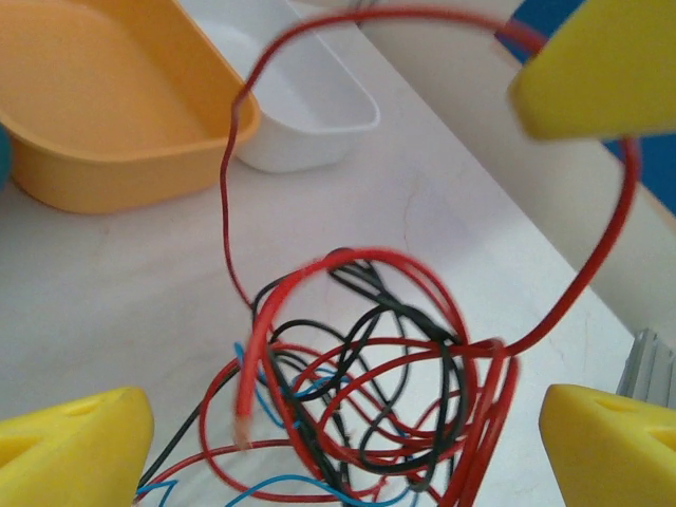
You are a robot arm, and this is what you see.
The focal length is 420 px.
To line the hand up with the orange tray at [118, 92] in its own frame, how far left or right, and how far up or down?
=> To line the gripper up with the orange tray at [118, 92] in its own frame, it should move 181 mm to the left and 45 mm up.
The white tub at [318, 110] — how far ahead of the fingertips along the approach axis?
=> Depth-wise, along the approach, the white tub at [318, 110] lies in front of the fingers by 421 mm.
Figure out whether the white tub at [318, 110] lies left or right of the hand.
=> For alignment with the white tub at [318, 110], the direction of travel is left.
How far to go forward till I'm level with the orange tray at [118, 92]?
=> Moving straight along its axis, the tool tip reaches the level of the orange tray at [118, 92] after 284 mm.
